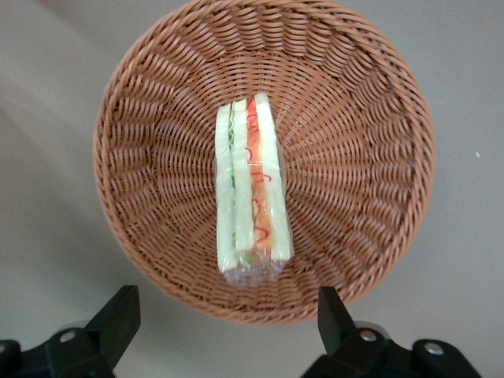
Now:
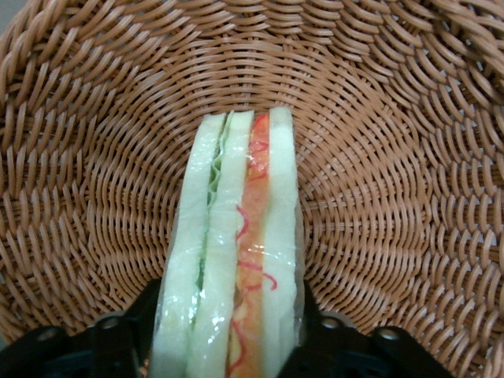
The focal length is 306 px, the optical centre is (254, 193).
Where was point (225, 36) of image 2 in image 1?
[221, 58]
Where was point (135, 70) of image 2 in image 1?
[172, 90]
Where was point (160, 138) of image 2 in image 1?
[194, 127]
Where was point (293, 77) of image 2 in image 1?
[265, 74]
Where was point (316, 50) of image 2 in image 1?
[276, 54]
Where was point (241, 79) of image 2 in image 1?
[235, 82]
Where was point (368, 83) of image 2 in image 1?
[311, 67]
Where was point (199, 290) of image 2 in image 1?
[234, 188]
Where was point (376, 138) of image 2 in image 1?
[322, 99]
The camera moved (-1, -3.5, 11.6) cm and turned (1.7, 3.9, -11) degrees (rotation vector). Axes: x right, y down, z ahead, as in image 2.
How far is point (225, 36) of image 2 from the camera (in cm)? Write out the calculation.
Match in image 1: (221, 58)
Lens distortion: small
Corrected for the turn = (221, 58) rotated by (-1.7, -3.9, 11) degrees = (226, 62)
Disparity in y = 62 - 36 = 26 px
Pixels from centre = 62 - 193 = -131 px
Depth = (focal length · move down - pixels from centre · move ahead) / disparity = (306 · (-3.5) - (-131) · 11.6) / 26 = (-1071 - (-1519.6)) / 26 = 448.6 / 26 = 17.3 cm
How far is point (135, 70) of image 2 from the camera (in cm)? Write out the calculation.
Match in image 1: (172, 90)
Lens distortion: small
Corrected for the turn = (172, 90) rotated by (-1.7, -3.9, 11) degrees = (171, 82)
Disparity in x = 171 - 135 = 36 px
Pixels from centre = 171 - 254 = -83 px
Depth = (focal length · move right - pixels from centre · move ahead) / disparity = (306 · (-1) - (-83) · 11.6) / 36 = (-306 - (-962.8)) / 36 = 656.8 / 36 = 18.2 cm
